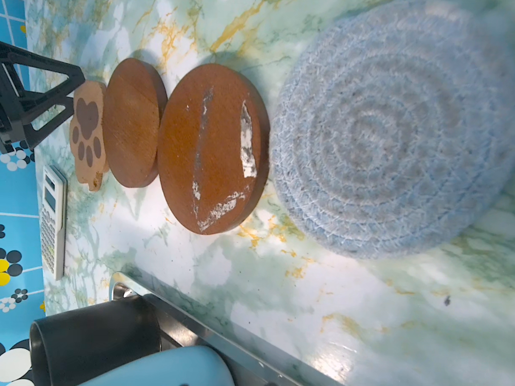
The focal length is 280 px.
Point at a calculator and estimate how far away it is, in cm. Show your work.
Pixel: (54, 193)
Edges: (50, 273), (54, 169)
Apparent span = √((54 - 50)² + (273 - 169)²) = 104 px
Real span ≈ 17.0 cm
Depth = focal length × real span / apparent span = 280 × 17.0 / 104 = 45.8 cm
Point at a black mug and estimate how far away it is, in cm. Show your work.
Pixel: (90, 340)
Edges: (32, 374), (159, 341)
Apparent span = √((159 - 32)² + (374 - 341)²) = 131 px
Real span ≈ 12.4 cm
Depth = focal length × real span / apparent span = 280 × 12.4 / 131 = 26.5 cm
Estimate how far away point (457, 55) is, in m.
0.106
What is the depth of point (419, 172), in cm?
11.8
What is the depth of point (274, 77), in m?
0.168
